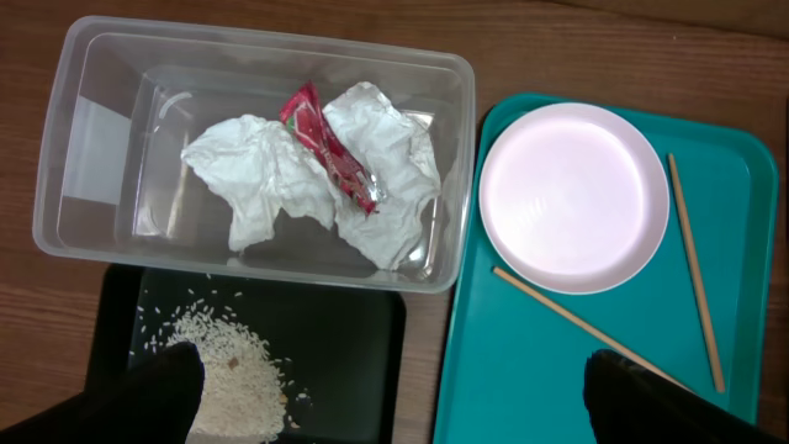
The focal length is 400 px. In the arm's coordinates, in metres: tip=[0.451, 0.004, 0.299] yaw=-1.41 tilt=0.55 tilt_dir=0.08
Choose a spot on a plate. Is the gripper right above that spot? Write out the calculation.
Plate: at (573, 185)
Spot straight below the gripper: (380, 293)
Gap right in the image ≈ 0.197 m
Gap up in the image ≈ 0.104 m
Image right, in the arm's axes = (cos(yaw), sin(yaw)) = (cos(-1.41), sin(-1.41)) = (0.160, -0.987)
Image up, in the arm's axes = (-sin(yaw), cos(yaw)) = (0.987, 0.160)
Move = gap right * image right + gap up * image up = 0.197 * (0.160, -0.987) + 0.104 * (0.987, 0.160) = (0.134, -0.178) m
Target = tip + move = (0.451, 0.004) + (0.134, -0.178) = (0.585, -0.174) m
Length of the move = sqrt(0.134^2 + (-0.178)^2) = 0.223 m
Lined up (within 0.02 m)? 0.223 >= 0.02, so no
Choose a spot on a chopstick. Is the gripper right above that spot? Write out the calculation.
Chopstick: at (692, 254)
Spot straight below the gripper: (380, 293)
Gap right in the image ≈ 0.318 m
Gap up in the image ≈ 0.035 m
Image right, in the arm's axes = (cos(yaw), sin(yaw)) = (cos(-1.41), sin(-1.41)) = (0.160, -0.987)
Image up, in the arm's axes = (-sin(yaw), cos(yaw)) = (0.987, 0.160)
Move = gap right * image right + gap up * image up = 0.318 * (0.160, -0.987) + 0.035 * (0.987, 0.160) = (0.085, -0.308) m
Target = tip + move = (0.451, 0.004) + (0.085, -0.308) = (0.536, -0.304) m
Length of the move = sqrt(0.085^2 + (-0.308)^2) = 0.320 m
Lined up (within 0.02 m)? 0.320 >= 0.02, so no
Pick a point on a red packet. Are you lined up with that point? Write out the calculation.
Red packet: at (302, 117)
Spot straight below the gripper: (380, 293)
Gap right in the image ≈ -0.072 m
Gap up in the image ≈ 0.155 m
Image right, in the arm's axes = (cos(yaw), sin(yaw)) = (cos(-1.41), sin(-1.41)) = (0.160, -0.987)
Image up, in the arm's axes = (-sin(yaw), cos(yaw)) = (0.987, 0.160)
Move = gap right * image right + gap up * image up = -0.072 * (0.160, -0.987) + 0.155 * (0.987, 0.160) = (0.141, 0.096) m
Target = tip + move = (0.451, 0.004) + (0.141, 0.096) = (0.592, 0.100) m
Length of the move = sqrt(0.141^2 + 0.096^2) = 0.171 m
Lined up (within 0.02 m)? 0.171 >= 0.02, so no
